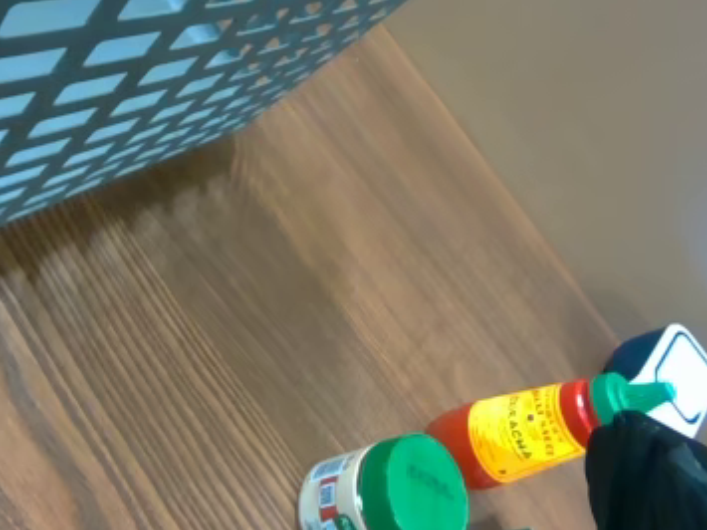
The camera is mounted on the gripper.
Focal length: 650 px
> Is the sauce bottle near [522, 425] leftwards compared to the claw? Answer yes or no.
No.
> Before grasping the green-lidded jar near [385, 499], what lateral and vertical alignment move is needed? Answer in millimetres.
right by 48, down by 216
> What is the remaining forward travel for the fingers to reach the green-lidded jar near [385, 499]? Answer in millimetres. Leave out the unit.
173
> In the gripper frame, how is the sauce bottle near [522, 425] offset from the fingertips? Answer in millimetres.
right by 154, down by 248, forward by 261
